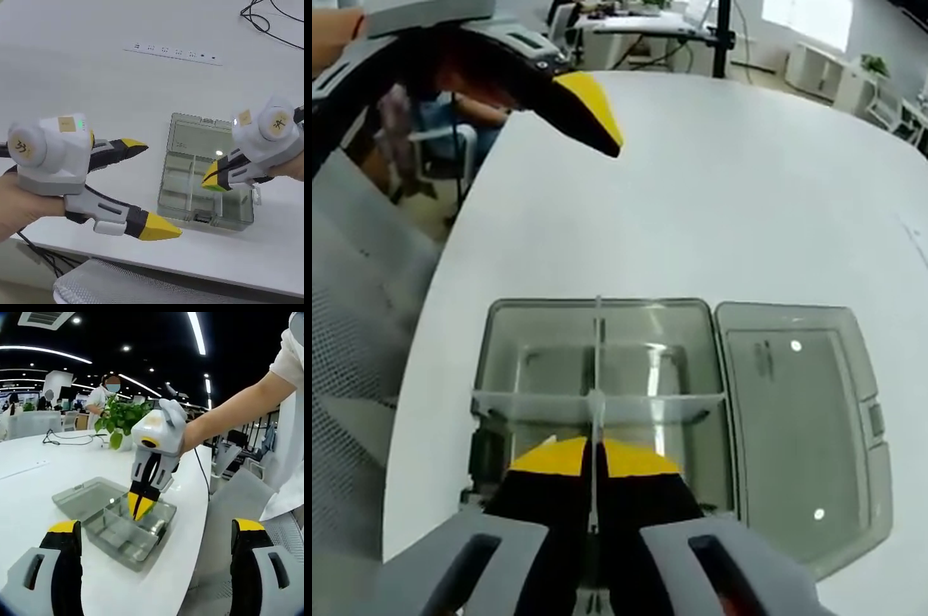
Is pixel (720, 90) farther from the camera than pixel (782, 235)? Reply YES or NO.
YES
Is pixel (588, 34) farther from the camera than pixel (678, 83)? Reply YES or NO.
YES
Is pixel (610, 222) farther from the camera than pixel (725, 556)? Reply YES or NO.
YES
Any idea how far pixel (678, 83) is from pixel (574, 86)? In cm, please.
about 53.0 centimetres
What depth does the camera see pixel (574, 86) at? In cm, please.
about 11.3 centimetres
For the log: distance between pixel (610, 222) and pixel (725, 556)? In cm, please.
about 24.3 centimetres
